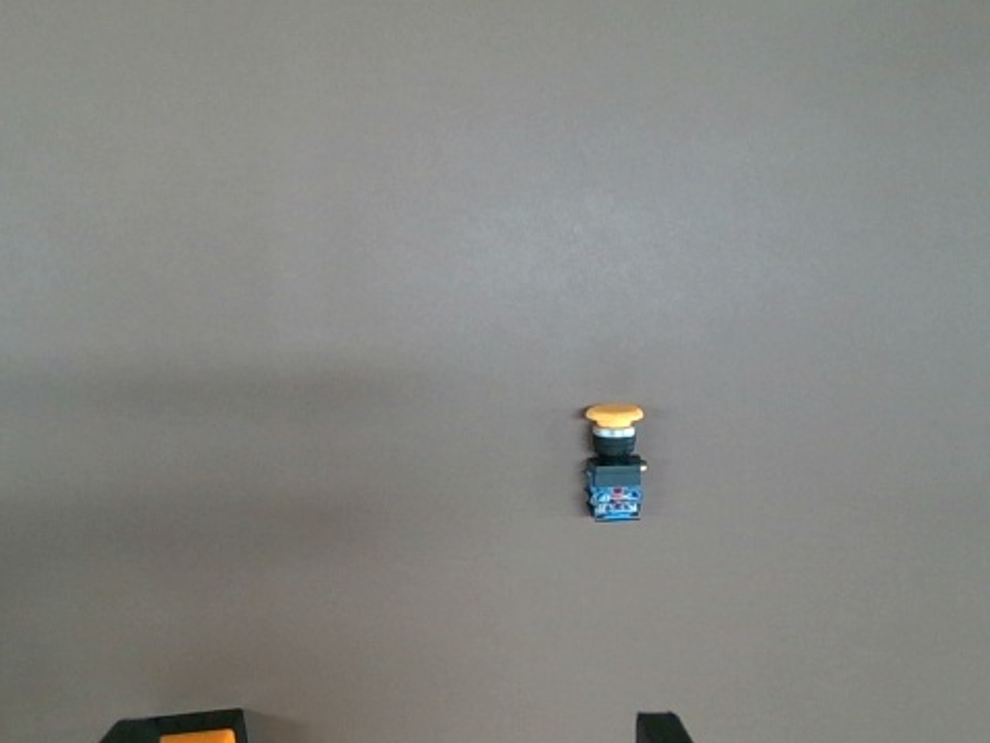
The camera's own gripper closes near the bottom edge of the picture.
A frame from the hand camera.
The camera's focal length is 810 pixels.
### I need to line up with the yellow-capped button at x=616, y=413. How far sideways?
Right 0.125 m

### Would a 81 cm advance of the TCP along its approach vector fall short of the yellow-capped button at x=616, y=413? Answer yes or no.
No

